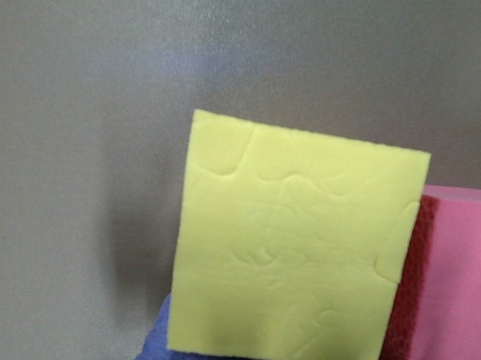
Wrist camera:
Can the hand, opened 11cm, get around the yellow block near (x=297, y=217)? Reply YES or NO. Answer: YES
